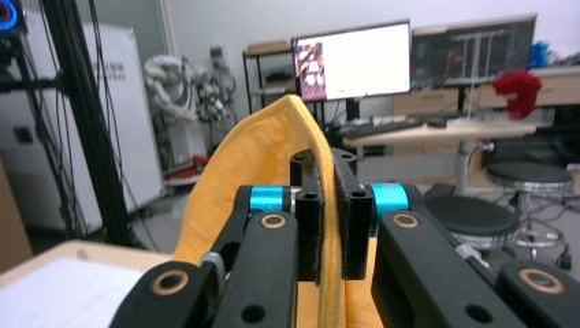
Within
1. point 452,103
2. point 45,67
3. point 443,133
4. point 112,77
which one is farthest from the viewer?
point 452,103

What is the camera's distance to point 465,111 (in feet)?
5.41

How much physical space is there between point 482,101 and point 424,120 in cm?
49.5

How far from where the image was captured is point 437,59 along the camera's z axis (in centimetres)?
158.5

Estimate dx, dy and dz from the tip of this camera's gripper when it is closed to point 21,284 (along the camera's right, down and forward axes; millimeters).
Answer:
(-435, 186, 357)

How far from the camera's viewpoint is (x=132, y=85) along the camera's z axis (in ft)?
7.16

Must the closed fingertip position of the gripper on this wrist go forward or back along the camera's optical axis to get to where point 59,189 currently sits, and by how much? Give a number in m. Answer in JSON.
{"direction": "forward", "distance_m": 0.969}

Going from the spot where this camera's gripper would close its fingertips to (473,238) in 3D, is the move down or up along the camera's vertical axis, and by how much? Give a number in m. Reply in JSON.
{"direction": "down", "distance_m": 0.229}

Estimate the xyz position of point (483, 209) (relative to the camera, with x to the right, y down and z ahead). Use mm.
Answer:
(690, 165, 1053)

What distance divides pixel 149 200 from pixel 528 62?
8.567 ft

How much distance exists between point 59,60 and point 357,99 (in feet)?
4.49

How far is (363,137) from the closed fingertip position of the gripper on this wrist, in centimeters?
132.5

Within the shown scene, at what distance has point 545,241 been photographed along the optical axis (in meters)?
1.50

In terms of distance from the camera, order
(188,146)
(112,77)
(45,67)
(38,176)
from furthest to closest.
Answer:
(188,146), (112,77), (38,176), (45,67)

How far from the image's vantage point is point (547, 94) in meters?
2.06

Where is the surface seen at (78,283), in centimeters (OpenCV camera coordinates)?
(-32.7, 18.6, 45.6)

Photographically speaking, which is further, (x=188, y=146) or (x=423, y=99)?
(x=188, y=146)

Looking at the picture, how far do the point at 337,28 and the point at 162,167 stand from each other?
7.063ft

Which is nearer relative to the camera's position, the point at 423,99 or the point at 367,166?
the point at 367,166

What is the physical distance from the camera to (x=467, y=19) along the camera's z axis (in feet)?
8.15

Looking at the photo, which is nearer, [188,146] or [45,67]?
[45,67]

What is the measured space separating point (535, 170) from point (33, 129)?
8.732 ft

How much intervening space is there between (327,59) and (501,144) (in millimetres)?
1568

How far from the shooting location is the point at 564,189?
1218 millimetres

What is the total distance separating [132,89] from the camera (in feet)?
7.17

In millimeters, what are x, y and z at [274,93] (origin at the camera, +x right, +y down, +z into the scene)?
(-163, -732, 3112)

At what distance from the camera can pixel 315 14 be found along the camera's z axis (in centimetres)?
292.2
